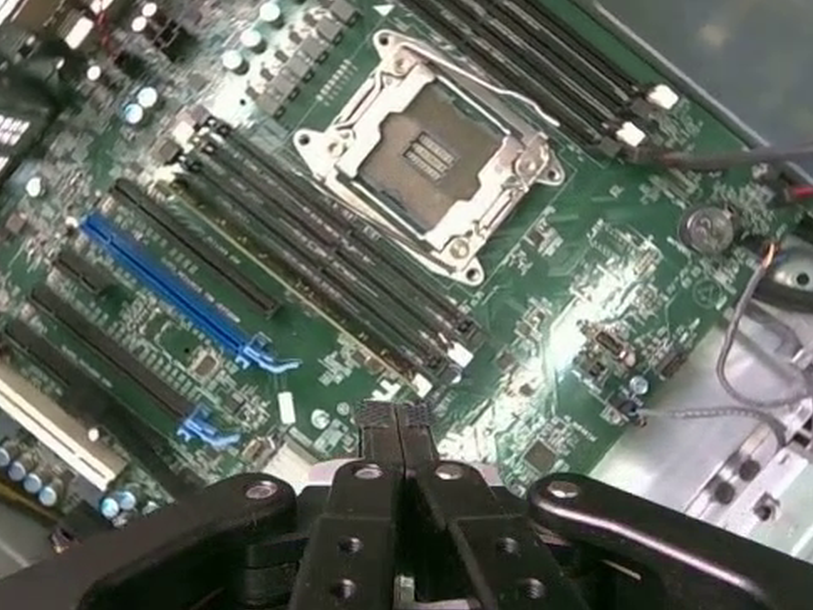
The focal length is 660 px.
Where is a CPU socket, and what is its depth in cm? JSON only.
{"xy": [433, 156], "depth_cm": 28.9}
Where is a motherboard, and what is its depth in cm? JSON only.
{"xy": [332, 178], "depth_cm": 29.2}
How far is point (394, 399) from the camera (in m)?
0.293
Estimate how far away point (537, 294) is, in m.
0.290
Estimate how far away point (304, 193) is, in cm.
28.8
